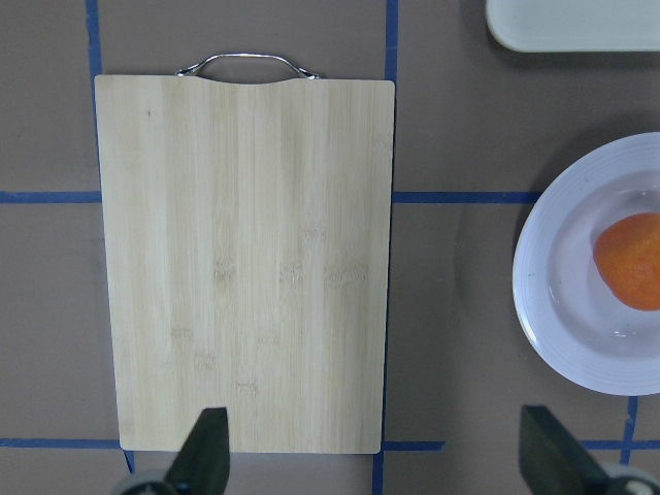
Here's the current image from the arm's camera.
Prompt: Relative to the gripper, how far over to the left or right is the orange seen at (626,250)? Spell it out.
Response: Right: nine inches.

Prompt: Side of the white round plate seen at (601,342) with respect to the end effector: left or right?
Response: Right.

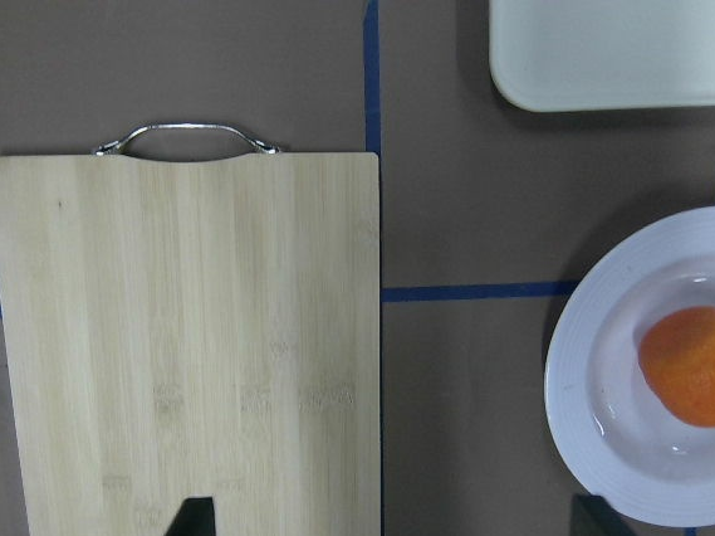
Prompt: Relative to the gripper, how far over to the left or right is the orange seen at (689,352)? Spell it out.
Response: Right: eight inches.

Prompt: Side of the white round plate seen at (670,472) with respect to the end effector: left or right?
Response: Right.

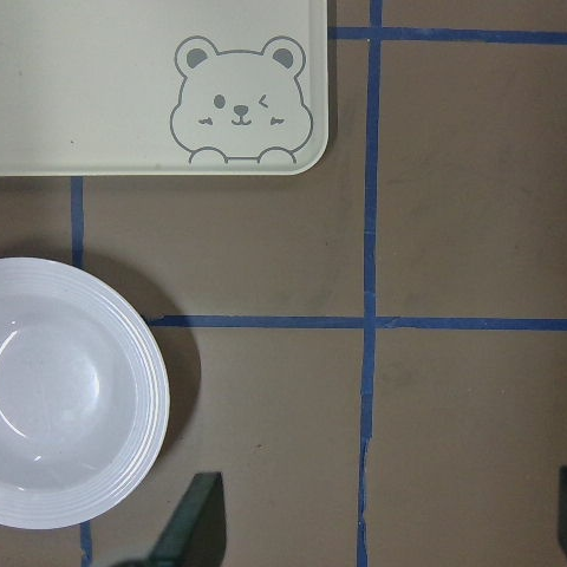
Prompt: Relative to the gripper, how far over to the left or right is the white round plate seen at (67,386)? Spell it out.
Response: Left: ten inches.

